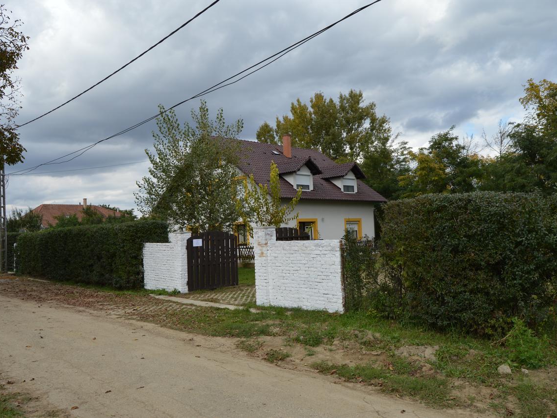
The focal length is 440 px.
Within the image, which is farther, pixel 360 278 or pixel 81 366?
pixel 360 278

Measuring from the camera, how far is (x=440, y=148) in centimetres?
2889

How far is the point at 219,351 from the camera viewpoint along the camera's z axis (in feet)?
23.3

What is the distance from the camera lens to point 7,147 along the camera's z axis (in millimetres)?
13963

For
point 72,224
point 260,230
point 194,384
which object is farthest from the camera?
point 72,224

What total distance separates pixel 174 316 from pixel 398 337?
17.5 feet

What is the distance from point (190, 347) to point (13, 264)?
23.6 m

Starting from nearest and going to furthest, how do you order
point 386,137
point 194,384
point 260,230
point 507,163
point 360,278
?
point 194,384
point 360,278
point 260,230
point 507,163
point 386,137

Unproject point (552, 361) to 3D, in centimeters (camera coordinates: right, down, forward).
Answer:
(334, 186, 530)

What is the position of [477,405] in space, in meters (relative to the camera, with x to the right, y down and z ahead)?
(2.09, 2.07, 4.60)

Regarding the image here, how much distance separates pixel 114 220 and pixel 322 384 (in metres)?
27.9

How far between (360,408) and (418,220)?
11.3 ft

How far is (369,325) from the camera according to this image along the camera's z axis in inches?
299

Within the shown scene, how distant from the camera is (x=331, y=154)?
44661mm

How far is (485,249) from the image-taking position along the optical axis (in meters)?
6.32

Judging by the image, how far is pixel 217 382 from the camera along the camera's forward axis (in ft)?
18.1

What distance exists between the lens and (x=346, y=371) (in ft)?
19.0

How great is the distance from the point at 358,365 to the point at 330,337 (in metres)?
1.22

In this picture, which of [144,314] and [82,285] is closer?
[144,314]

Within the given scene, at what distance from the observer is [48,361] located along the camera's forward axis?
6679 mm

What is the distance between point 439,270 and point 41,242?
64.3 feet

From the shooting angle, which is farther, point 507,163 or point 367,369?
point 507,163

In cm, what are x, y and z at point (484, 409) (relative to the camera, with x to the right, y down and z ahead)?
(213, 207, 450)
